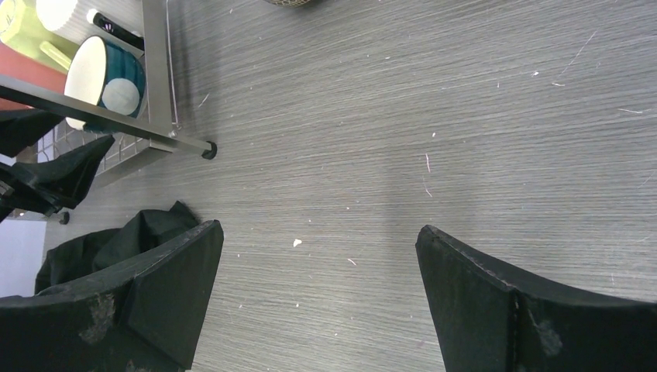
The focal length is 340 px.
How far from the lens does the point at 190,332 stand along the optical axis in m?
0.116

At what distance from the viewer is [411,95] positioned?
304 mm

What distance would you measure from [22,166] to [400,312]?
1.137ft

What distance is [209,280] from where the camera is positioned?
13.4cm

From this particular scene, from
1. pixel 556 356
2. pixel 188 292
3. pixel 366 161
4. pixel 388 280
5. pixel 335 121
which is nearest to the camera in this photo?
pixel 556 356

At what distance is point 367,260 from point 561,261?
0.148 m

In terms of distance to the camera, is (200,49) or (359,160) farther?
(200,49)

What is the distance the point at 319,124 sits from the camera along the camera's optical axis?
35.0cm

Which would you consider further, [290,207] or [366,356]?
[290,207]

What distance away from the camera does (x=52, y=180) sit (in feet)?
0.995

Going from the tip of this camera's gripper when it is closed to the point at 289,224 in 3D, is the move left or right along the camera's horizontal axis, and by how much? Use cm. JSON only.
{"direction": "left", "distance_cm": 3.4}

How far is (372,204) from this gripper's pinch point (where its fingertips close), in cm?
16.9

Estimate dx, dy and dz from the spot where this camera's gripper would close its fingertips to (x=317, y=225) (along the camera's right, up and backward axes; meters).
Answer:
(-0.004, -0.017, -0.189)

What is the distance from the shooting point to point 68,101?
0.922ft

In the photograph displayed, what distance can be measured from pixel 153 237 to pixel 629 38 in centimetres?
48.7

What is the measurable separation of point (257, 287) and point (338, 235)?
0.375 feet

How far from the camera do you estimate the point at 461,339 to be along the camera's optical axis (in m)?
0.101

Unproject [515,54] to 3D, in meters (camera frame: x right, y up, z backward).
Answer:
(0.152, 0.108, -0.264)

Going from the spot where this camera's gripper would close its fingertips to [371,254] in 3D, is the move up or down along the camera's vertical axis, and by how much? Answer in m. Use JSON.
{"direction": "down", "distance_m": 0.041}

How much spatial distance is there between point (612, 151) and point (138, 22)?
0.511m

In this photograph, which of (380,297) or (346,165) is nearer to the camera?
(380,297)

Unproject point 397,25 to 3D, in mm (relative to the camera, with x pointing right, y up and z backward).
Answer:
(70, 158, -318)

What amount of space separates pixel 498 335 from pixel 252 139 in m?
0.351

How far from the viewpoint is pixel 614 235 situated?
0.222m

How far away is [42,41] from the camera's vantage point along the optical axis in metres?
0.413

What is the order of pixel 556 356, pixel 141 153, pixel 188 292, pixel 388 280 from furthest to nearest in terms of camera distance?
1. pixel 141 153
2. pixel 388 280
3. pixel 188 292
4. pixel 556 356

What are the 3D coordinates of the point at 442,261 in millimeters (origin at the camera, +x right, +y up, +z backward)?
(41, -25, -118)
